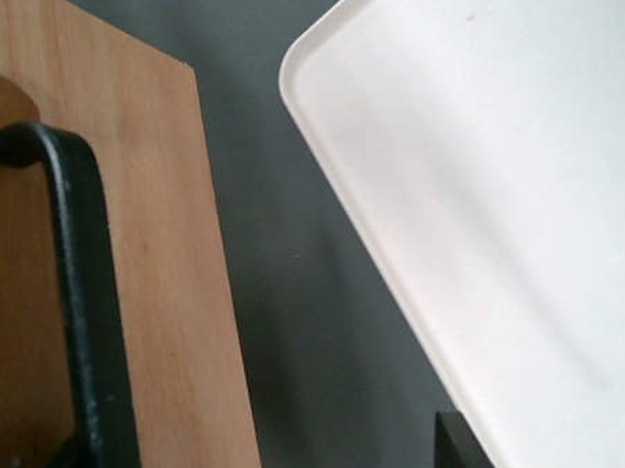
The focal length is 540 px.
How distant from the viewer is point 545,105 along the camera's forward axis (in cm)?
32.4

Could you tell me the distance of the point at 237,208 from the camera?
423 mm

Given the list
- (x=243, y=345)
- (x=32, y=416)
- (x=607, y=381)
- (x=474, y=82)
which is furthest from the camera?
(x=243, y=345)

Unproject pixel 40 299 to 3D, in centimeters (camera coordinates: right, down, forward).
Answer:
(-7.8, 1.9, 15.2)

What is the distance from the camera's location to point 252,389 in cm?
40.9

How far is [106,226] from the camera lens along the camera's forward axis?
13.3 cm

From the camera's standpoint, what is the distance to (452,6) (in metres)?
0.352

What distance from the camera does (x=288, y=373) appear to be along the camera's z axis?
396 millimetres

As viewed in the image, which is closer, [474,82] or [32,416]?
[32,416]

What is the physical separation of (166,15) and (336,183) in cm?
22.8

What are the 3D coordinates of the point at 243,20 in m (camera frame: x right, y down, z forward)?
(-0.056, -0.172, 0.429)

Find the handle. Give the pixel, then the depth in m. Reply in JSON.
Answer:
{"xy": [92, 320], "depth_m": 0.121}

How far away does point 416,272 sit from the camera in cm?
35.5

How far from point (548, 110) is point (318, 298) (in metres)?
0.195

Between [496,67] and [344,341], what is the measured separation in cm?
20.8

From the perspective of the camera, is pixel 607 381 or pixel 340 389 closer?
pixel 607 381

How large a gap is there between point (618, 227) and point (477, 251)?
7.9 cm

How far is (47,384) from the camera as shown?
5.76 inches
